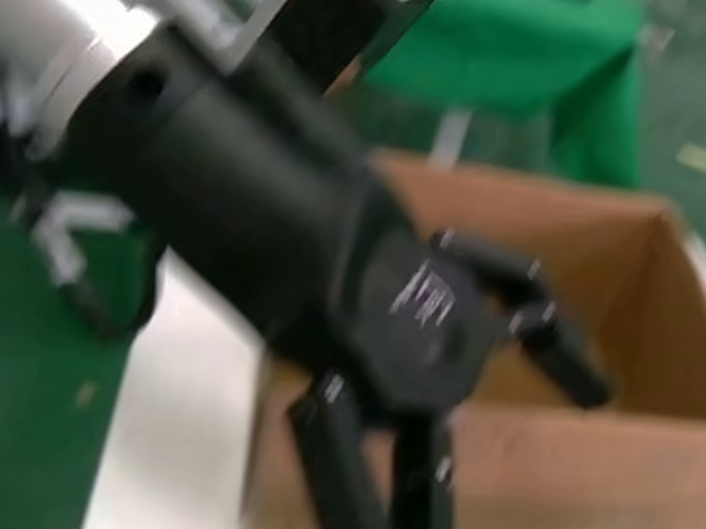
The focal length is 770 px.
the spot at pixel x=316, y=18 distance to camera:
28.1 cm
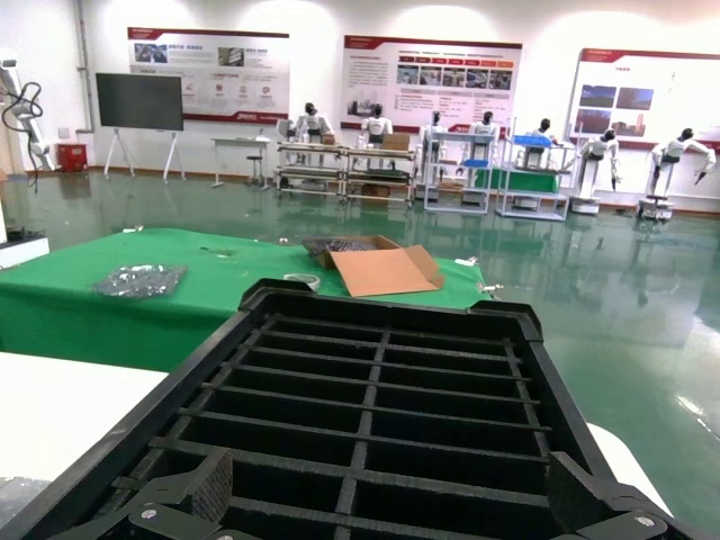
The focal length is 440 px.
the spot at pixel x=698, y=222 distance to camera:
641.7 cm
